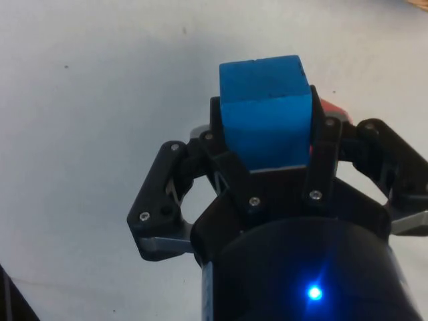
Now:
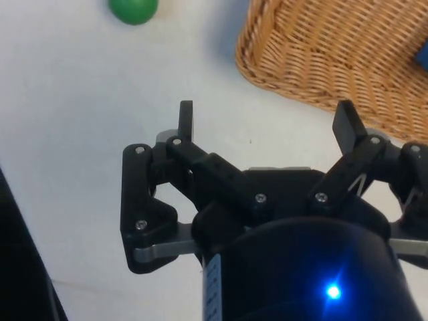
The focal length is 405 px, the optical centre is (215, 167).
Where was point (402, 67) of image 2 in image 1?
out of view
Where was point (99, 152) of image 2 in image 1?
out of view
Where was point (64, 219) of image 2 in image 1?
out of view
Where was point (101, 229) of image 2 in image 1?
[24, 172]
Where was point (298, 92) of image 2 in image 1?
out of view
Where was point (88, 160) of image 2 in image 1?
out of view
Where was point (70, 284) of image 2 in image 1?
[9, 246]
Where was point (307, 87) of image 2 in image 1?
out of view
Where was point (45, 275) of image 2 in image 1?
out of view
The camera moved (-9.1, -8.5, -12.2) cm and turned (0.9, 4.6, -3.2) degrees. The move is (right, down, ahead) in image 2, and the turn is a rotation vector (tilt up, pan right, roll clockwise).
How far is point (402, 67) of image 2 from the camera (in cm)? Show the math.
Match in image 1: out of view, so can't triangulate
Depth ~ 41.5 cm
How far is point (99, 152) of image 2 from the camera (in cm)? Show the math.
Match in image 1: out of view, so can't triangulate
Depth ~ 47.3 cm
